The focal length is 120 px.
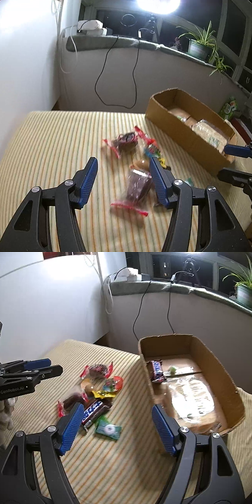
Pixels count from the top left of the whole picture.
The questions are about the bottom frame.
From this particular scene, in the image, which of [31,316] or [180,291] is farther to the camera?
[180,291]

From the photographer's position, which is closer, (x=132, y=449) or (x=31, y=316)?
(x=132, y=449)

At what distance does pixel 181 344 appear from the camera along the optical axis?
299mm

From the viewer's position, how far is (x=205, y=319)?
38.9 cm

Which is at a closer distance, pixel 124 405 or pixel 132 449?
pixel 132 449

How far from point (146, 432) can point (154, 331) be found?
50.8 centimetres

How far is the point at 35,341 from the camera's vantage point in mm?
345

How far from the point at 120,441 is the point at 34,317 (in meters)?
0.479

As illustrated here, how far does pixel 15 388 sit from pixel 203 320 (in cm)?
61.8

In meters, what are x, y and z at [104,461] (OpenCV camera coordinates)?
(-0.032, 0.138, 0.159)

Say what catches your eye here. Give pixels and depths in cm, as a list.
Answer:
- green mint packet [109,429]: 19.3 cm
- cardboard box [166,347]: 30.4 cm
- yellow packet [103,394]: 23.0 cm

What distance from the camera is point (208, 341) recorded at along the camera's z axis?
1.468ft

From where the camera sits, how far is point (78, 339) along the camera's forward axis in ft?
1.781

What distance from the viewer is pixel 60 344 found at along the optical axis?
0.427 m

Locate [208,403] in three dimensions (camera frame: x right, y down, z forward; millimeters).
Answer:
(139, 44, 163)

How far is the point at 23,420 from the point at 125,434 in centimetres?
25.4

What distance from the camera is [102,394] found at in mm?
228

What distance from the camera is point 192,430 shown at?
0.143m
